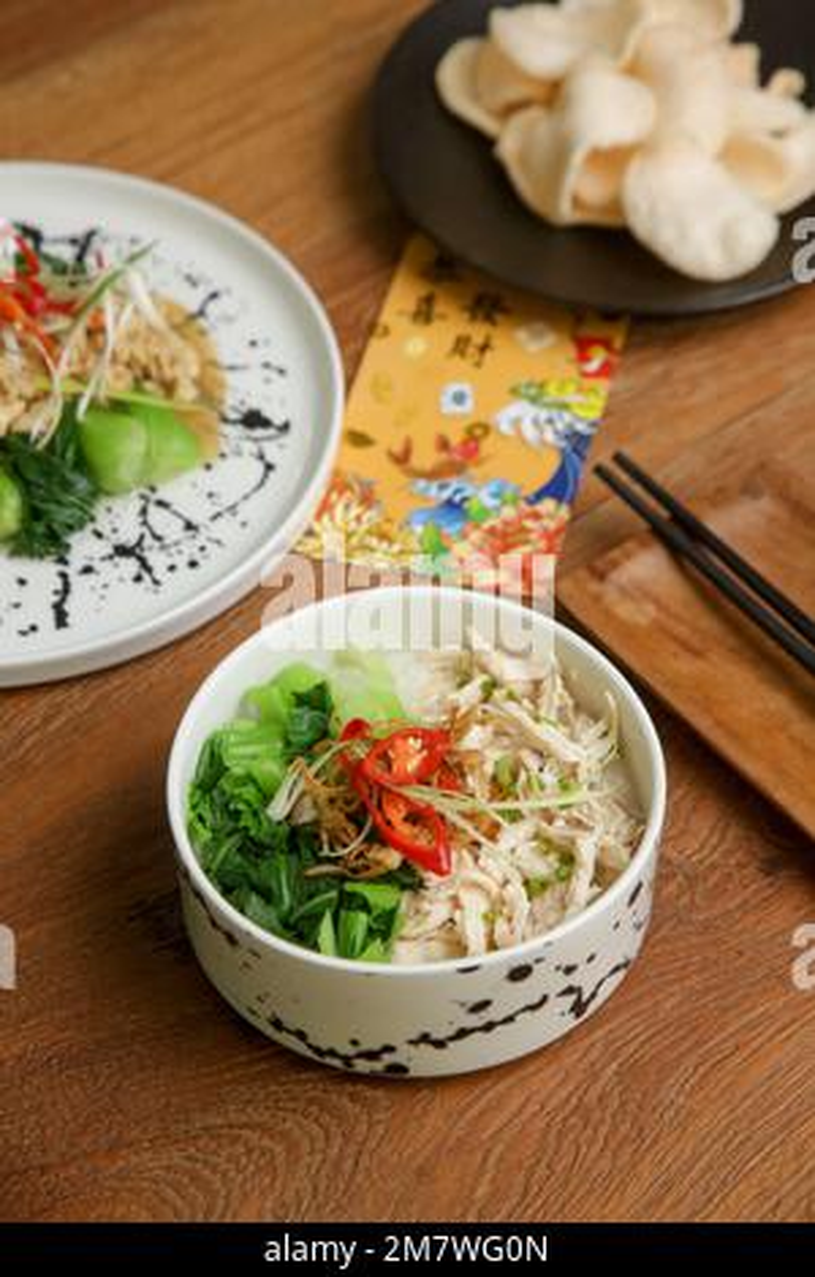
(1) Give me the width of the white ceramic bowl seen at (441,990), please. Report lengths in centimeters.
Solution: 14.0cm
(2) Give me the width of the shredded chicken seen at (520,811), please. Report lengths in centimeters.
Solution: 5.7cm
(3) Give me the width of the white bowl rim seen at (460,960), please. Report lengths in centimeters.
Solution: 14.8cm
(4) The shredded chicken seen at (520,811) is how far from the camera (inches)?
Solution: 31.7in
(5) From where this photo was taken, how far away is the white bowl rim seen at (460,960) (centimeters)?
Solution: 75.8cm
